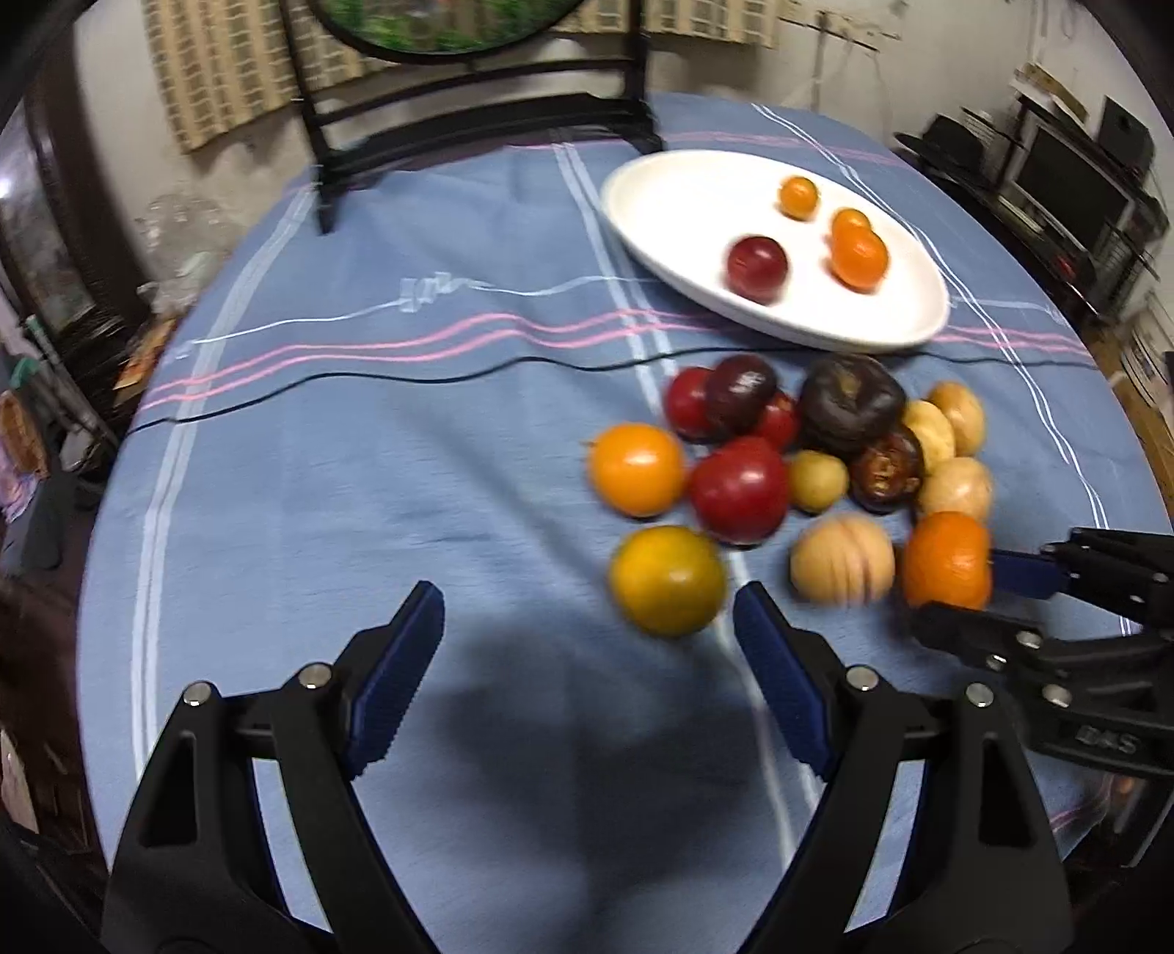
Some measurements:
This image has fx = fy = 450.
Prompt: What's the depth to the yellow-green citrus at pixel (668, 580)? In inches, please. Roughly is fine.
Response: 6

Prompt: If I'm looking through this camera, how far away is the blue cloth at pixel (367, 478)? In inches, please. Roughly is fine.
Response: 8

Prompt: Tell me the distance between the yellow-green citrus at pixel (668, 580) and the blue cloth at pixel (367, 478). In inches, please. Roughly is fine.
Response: 6

